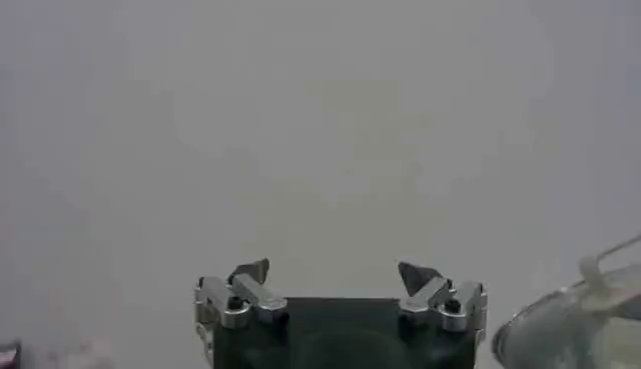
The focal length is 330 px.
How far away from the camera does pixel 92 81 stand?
43.9cm

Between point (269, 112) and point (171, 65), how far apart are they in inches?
5.64

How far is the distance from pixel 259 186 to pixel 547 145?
1.204ft

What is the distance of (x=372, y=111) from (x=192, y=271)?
0.322 meters

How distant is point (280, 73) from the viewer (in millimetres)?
421

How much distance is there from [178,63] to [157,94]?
0.163 feet

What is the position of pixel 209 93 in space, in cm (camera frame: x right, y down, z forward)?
(-14.1, -11.9, 43.0)

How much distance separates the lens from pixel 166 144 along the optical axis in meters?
0.441

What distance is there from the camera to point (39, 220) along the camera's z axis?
1.516 feet

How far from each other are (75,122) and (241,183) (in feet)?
0.799

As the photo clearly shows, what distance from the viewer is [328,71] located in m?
0.417

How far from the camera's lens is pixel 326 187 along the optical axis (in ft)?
1.413

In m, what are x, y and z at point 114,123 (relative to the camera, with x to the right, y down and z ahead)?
(-0.275, -0.082, 0.443)

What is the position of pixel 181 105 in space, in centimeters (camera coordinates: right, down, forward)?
(-18.0, -10.4, 43.4)

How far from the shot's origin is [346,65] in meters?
0.415

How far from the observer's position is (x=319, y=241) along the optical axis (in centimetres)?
43.7

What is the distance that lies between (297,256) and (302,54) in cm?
26.0

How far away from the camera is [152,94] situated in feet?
1.428
